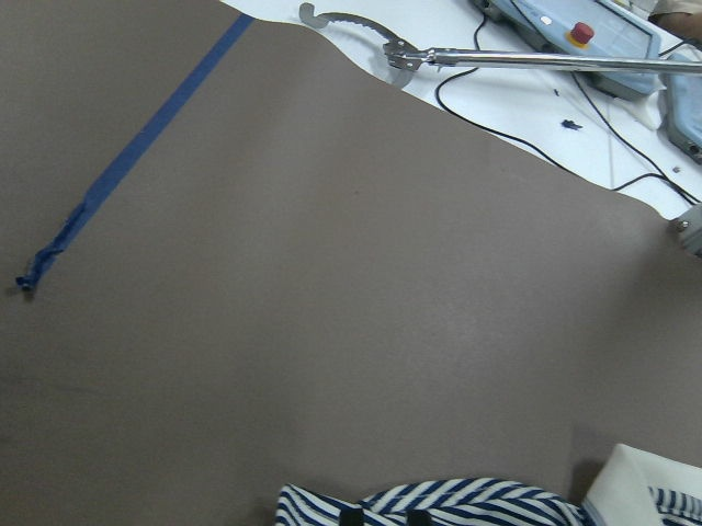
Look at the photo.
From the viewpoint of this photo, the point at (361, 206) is 0.312 m away.
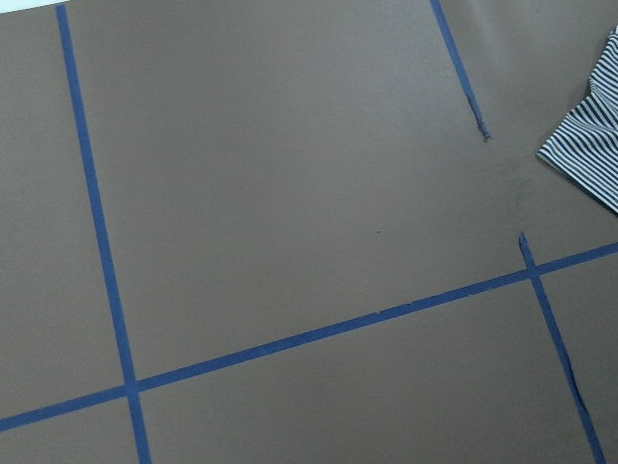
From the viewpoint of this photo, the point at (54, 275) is 0.430 m away.
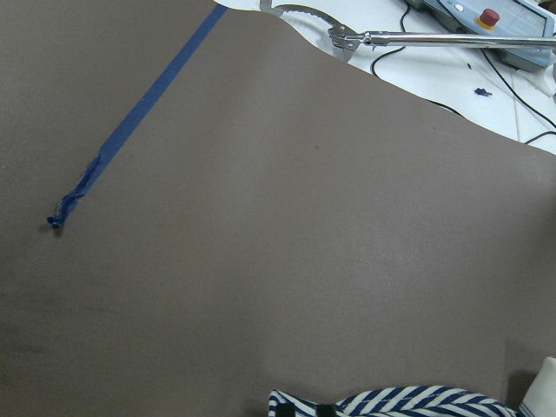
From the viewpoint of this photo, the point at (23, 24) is 0.283 m away.
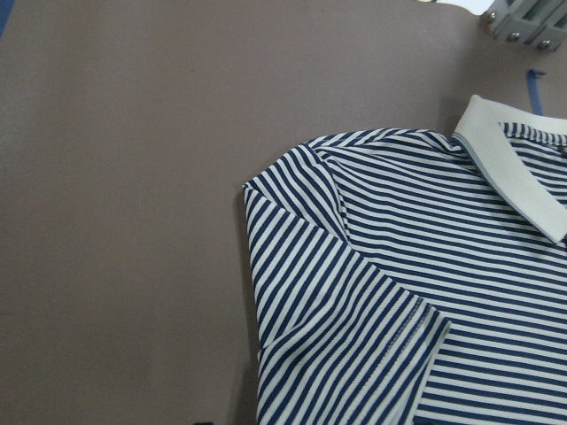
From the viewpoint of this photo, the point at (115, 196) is 0.230 m away.
